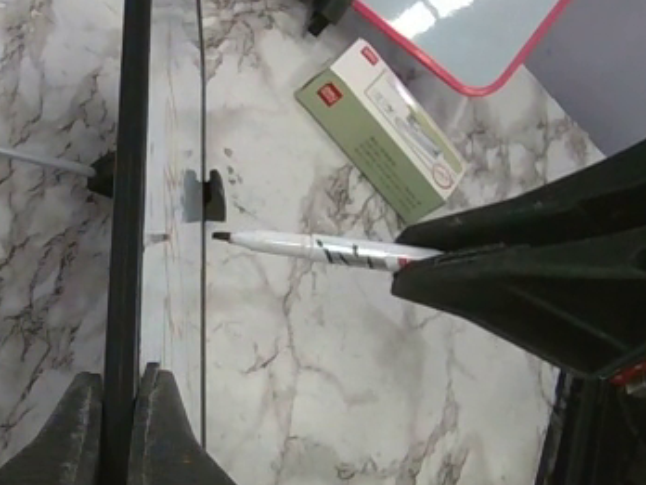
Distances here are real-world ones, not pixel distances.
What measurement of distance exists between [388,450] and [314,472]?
2.24 inches

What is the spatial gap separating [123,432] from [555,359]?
224mm

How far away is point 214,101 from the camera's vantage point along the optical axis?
0.467 m

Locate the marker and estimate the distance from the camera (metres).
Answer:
[314,248], 0.294 metres

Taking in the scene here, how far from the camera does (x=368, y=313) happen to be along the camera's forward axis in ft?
1.560

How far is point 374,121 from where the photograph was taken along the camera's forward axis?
50.8 cm

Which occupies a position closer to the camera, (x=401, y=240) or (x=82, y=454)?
(x=82, y=454)

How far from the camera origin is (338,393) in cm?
43.1

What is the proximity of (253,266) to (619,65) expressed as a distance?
50.2cm

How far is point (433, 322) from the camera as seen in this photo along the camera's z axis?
514mm

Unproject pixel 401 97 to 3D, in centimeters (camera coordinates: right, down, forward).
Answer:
(4.7, -9.1, 53.2)

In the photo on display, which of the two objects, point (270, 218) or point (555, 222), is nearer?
point (555, 222)

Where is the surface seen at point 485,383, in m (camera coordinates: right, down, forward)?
(0.098, 0.088, 0.521)

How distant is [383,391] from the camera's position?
456mm

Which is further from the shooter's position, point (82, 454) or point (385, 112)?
point (385, 112)

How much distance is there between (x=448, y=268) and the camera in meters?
0.290

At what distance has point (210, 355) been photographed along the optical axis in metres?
0.382

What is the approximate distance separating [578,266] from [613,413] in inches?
13.75
